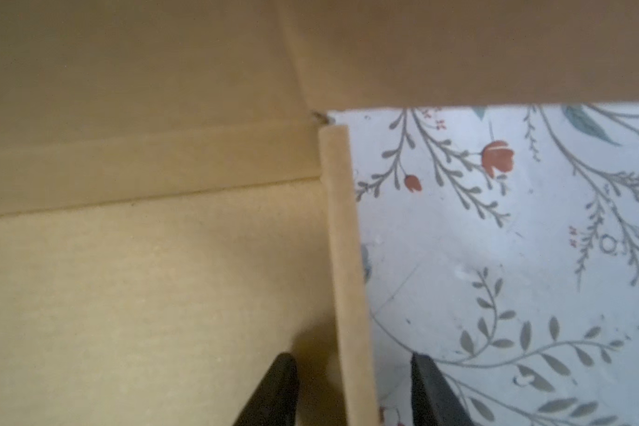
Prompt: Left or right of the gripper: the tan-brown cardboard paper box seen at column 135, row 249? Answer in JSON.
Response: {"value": "left"}

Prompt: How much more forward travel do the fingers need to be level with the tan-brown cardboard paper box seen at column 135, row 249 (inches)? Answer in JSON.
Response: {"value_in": 0.9}

